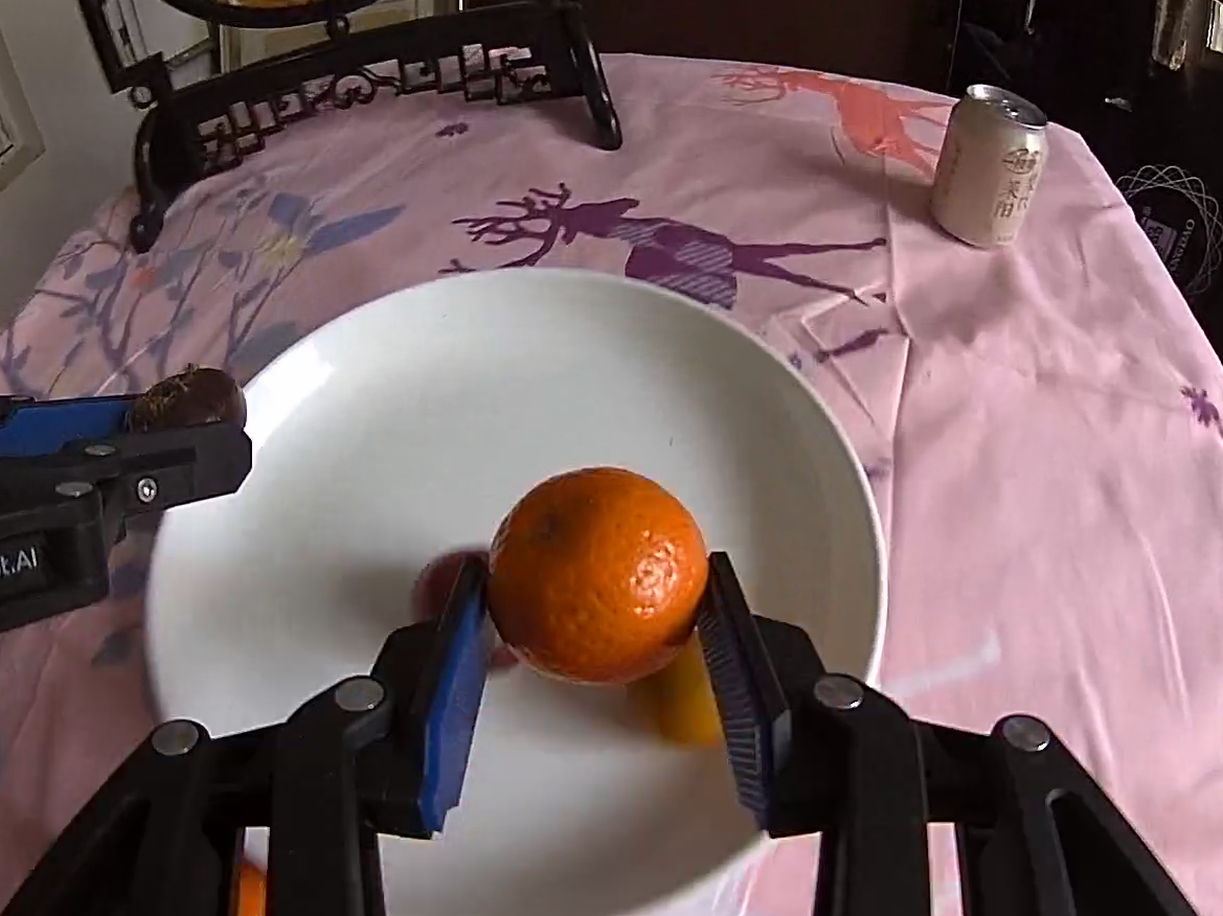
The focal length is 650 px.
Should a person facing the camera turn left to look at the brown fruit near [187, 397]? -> no
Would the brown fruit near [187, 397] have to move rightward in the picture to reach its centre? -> yes
